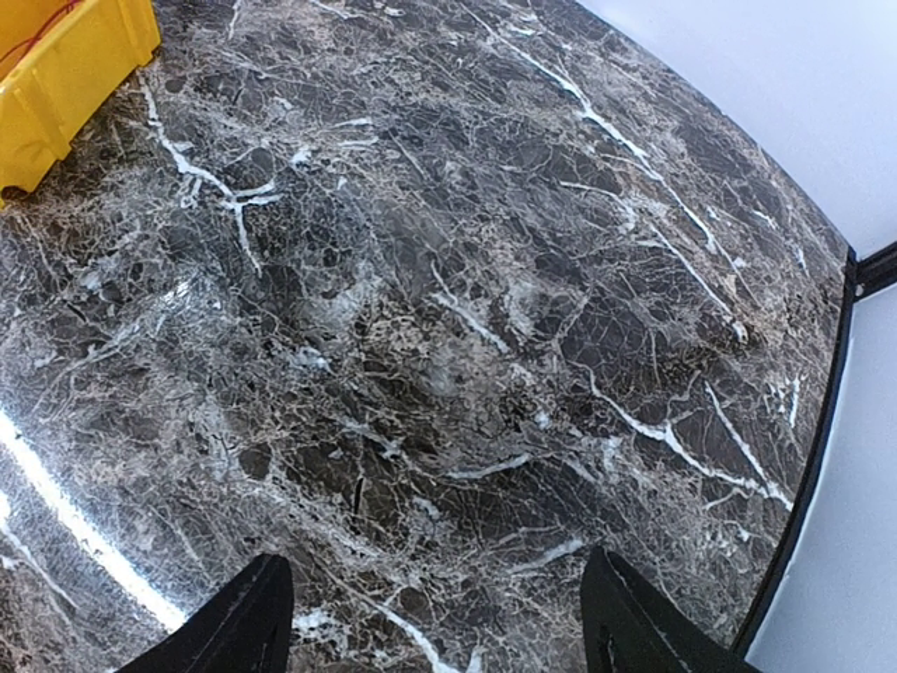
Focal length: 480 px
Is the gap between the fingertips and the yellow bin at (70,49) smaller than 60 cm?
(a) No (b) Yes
b

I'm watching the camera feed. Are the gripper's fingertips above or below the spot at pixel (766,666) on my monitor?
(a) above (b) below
a

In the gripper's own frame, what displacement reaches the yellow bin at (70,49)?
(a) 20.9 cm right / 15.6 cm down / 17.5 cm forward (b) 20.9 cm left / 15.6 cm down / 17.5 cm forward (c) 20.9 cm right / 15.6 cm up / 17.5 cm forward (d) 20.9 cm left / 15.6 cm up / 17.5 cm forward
d

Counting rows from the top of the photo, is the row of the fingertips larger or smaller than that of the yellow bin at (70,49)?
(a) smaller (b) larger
b

